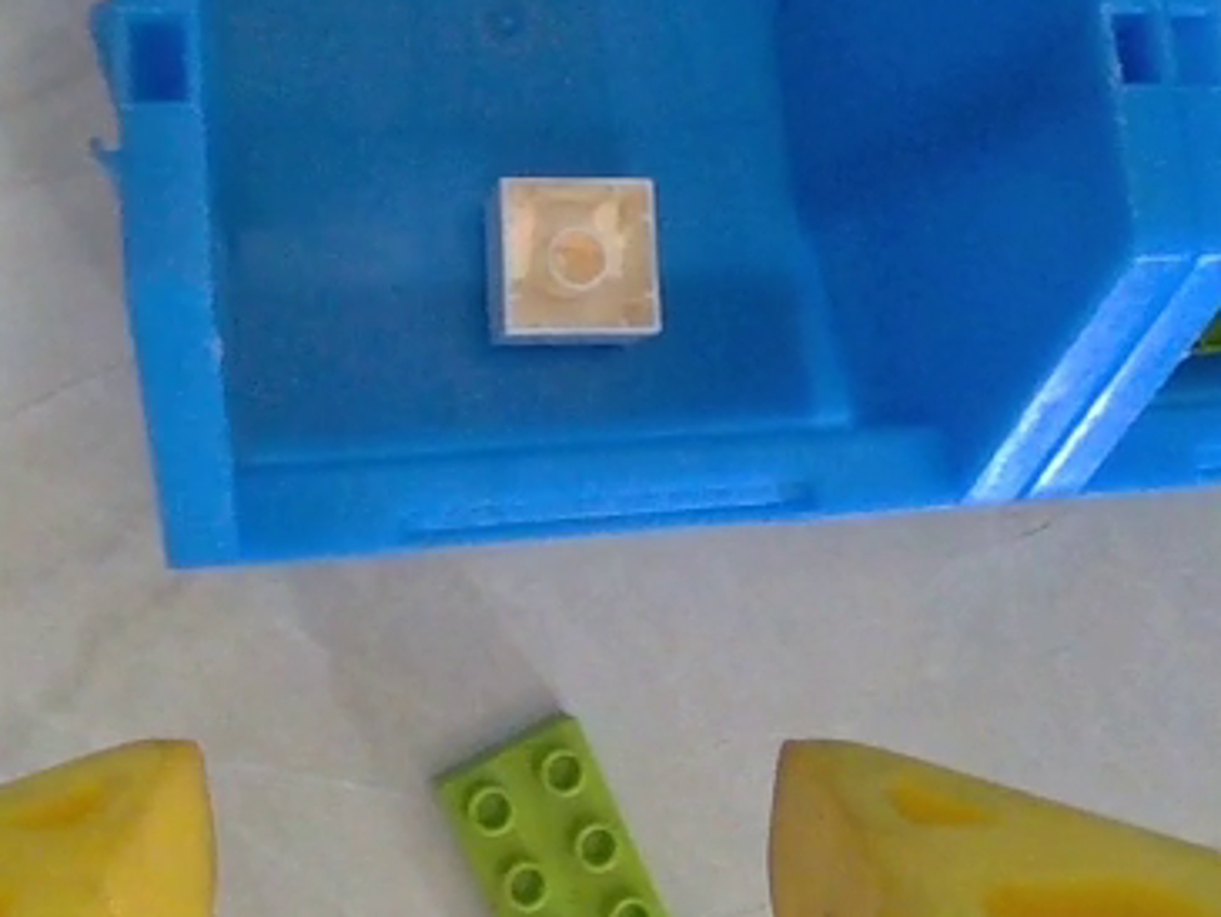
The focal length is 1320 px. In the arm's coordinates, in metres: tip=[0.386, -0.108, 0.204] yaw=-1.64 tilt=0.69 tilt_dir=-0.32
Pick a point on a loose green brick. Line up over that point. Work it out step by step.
Loose green brick: pixel (580, 898)
Going straight down, the gripper lands at: (308, 669)
Gap right in the image ~ 0.053 m
Gap up in the image ~ -0.044 m
Image right, in the arm's axes = (cos(yaw), sin(yaw)) = (cos(-1.64), sin(-1.64)) = (-0.069, -0.998)
Image up, in the arm's axes = (-sin(yaw), cos(yaw)) = (0.998, -0.069)
Move = gap right * image right + gap up * image up = 0.053 * (-0.069, -0.998) + (-0.044) * (0.998, -0.069) = (-0.048, -0.050) m
New position = tip + move = (0.386, -0.108) + (-0.048, -0.050) = (0.338, -0.158) m
Length of the move = sqrt((-0.048)**2 + (-0.050)**2) = 0.069 m
Already lined up (within 0.02 m)? 0.069 >= 0.02, so no
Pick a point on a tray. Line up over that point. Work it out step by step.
Tray: pixel (152, 11)
Going straight down, the gripper lands at: (308, 669)
Gap right in the image ~ -0.030 m
Gap up in the image ~ 0.089 m
Image right, in the arm's axes = (cos(yaw), sin(yaw)) = (cos(-1.64), sin(-1.64)) = (-0.069, -0.998)
Image up, in the arm's axes = (-sin(yaw), cos(yaw)) = (0.998, -0.069)
Move = gap right * image right + gap up * image up = -0.030 * (-0.069, -0.998) + 0.089 * (0.998, -0.069) = (0.091, 0.024) m
New position = tip + move = (0.386, -0.108) + (0.091, 0.024) = (0.477, -0.084) m
Length of the move = sqrt(0.091**2 + 0.024**2) = 0.094 m
Already lined up (within 0.02 m)? 0.094 >= 0.02, so no
